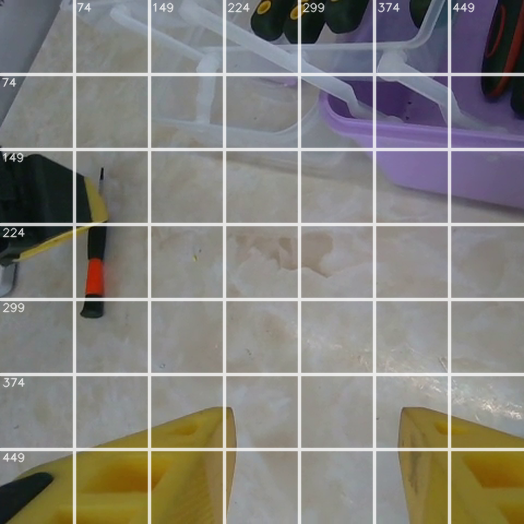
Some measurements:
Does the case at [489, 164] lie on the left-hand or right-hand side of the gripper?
right

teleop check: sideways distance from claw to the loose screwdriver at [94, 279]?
176 millimeters left

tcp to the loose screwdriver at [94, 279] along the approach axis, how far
236 millimeters

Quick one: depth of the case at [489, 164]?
173 millimeters

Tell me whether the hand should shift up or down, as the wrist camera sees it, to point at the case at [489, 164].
up

